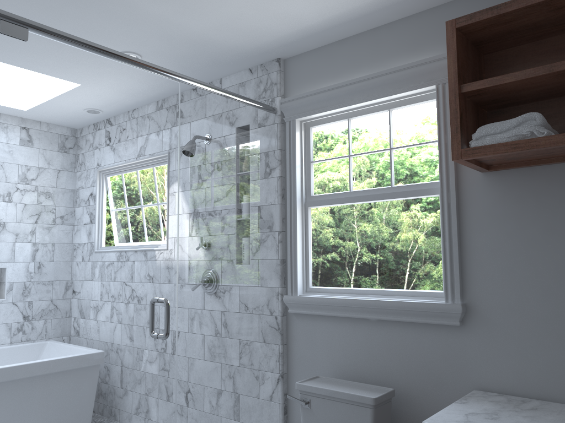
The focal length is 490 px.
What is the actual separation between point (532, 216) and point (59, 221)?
5475 mm

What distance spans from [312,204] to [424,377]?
1091mm

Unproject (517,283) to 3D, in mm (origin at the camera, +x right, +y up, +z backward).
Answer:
(983, -301, -2045)

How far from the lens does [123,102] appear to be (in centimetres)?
653

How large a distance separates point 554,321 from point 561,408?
32 cm

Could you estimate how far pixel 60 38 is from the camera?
1.93m

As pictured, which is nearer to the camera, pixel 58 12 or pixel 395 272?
pixel 58 12

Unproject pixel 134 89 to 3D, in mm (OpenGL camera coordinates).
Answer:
(-1951, 1609, -6443)

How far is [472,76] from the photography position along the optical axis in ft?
6.72

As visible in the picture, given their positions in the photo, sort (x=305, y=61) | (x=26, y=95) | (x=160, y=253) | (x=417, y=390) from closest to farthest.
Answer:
(x=417, y=390)
(x=305, y=61)
(x=160, y=253)
(x=26, y=95)

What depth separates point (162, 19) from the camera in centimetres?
247

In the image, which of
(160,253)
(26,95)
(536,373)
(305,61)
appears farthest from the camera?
(26,95)

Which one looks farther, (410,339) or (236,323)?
(236,323)

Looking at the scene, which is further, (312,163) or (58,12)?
(312,163)

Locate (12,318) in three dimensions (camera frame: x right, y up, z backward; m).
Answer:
(-2.83, -1.13, -5.14)

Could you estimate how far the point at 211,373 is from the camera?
490 cm

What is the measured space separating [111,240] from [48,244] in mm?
7883

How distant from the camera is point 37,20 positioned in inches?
97.3

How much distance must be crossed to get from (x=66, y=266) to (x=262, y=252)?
2323mm

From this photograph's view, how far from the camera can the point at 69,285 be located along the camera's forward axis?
225 inches

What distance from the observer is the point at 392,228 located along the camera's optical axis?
1468 centimetres

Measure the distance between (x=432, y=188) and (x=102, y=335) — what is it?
4.18 metres

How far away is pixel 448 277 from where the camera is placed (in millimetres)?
2212
